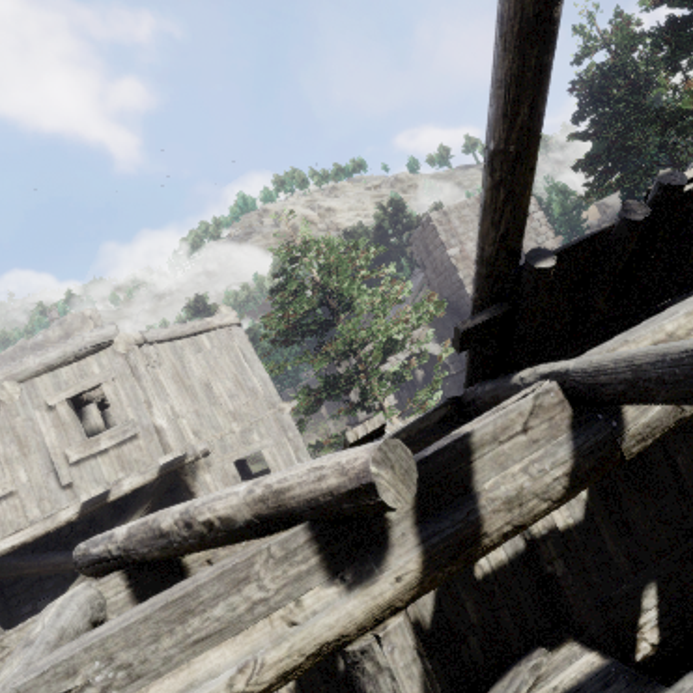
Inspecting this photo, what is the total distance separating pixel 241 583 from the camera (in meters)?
4.23

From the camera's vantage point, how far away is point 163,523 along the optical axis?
5.70 meters

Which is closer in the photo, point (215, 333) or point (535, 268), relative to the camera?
point (535, 268)

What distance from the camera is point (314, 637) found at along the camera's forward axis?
4.20 m

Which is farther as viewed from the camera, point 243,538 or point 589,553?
point 589,553

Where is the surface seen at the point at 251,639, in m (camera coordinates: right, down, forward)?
(-0.60, 1.88, 4.16)

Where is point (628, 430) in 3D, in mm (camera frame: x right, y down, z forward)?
(2279, 660, 4758)

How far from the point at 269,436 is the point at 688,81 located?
39.9 ft

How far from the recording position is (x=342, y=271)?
660 inches

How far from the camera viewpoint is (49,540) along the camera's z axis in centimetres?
1414

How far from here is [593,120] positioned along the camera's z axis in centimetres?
2277

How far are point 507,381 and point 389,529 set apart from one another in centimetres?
244

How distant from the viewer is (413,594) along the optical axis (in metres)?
4.44

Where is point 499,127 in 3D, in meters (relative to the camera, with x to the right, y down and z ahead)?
(1.22, -1.74, 4.51)

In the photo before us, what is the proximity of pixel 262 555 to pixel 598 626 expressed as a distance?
4.89 m

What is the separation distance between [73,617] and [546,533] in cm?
495

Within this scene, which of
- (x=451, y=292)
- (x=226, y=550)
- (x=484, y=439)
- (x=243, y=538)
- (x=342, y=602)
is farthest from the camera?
(x=451, y=292)

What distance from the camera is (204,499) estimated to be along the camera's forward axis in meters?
5.36

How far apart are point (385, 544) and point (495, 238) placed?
2799mm

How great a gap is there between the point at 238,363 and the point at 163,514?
9.65 metres

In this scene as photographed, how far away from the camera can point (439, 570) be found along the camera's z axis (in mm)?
4442

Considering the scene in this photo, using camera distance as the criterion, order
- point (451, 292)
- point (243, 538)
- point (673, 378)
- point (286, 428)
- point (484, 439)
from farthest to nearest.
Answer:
point (451, 292), point (286, 428), point (243, 538), point (484, 439), point (673, 378)

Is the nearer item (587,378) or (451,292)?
(587,378)
